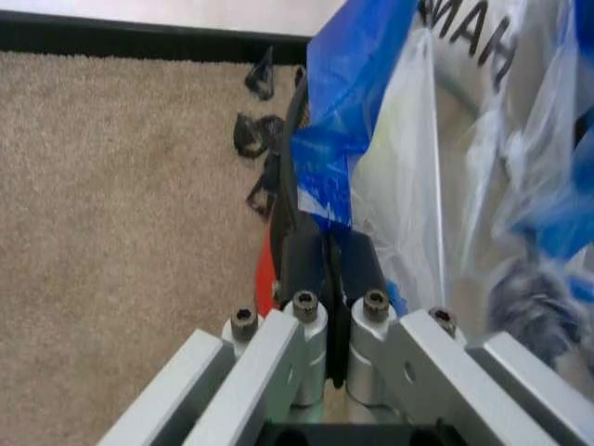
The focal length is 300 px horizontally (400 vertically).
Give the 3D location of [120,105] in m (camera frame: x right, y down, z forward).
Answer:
(-0.269, -0.138, 0.456)

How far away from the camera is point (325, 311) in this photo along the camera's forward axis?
0.09 m

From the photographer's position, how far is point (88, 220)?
1.302 ft

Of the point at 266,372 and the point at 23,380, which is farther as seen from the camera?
the point at 23,380

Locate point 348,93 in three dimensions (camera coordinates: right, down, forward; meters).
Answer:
(0.020, -0.037, 0.113)

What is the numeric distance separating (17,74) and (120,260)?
0.25 metres

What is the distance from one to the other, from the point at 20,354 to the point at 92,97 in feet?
0.90

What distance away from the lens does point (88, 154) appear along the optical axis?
16.56 inches

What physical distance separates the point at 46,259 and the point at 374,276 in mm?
429

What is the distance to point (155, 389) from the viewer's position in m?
0.07

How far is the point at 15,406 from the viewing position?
1.051 feet

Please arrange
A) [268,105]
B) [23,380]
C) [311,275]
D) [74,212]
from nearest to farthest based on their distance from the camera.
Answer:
[311,275] → [23,380] → [74,212] → [268,105]

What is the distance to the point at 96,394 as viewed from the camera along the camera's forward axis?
0.35 metres

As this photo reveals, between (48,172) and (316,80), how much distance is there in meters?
0.44

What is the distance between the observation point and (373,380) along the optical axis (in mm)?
90

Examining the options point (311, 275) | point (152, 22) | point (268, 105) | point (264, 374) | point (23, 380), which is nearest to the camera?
point (264, 374)

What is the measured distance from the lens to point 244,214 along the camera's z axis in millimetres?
475

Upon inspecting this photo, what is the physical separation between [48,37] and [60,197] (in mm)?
182

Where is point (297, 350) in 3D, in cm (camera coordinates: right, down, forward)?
(0.0, 2.5, 7.9)

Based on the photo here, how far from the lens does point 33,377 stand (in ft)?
1.09

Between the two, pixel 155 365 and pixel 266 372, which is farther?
pixel 155 365

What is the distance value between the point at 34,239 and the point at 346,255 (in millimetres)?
432

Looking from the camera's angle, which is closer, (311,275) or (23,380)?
(311,275)
